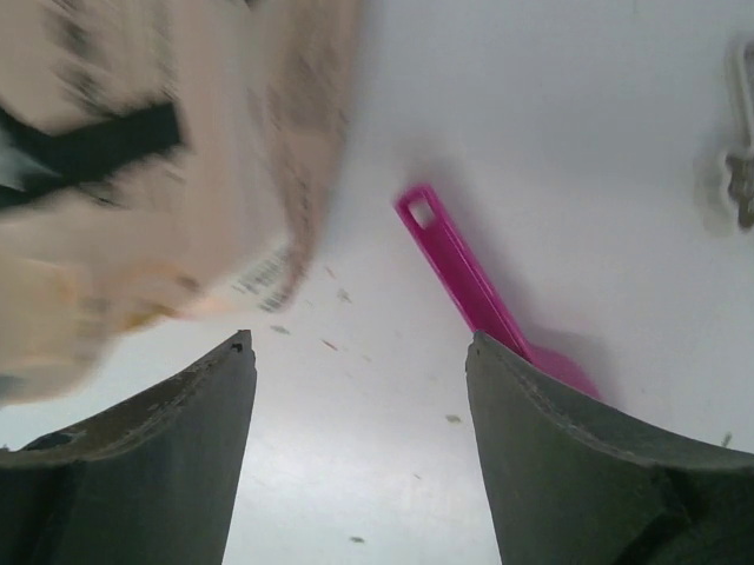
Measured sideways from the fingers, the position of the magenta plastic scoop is 3 centimetres right.
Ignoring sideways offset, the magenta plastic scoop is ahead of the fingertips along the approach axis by 13 centimetres.
